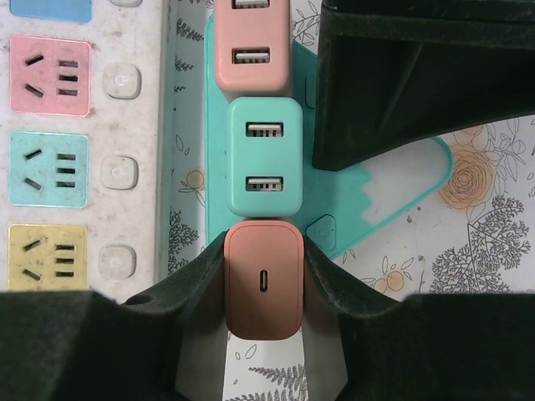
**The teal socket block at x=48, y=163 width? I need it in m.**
About 0.033 m

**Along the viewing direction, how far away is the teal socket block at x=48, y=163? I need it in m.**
About 0.148 m

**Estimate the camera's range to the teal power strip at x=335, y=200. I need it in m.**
About 0.154 m

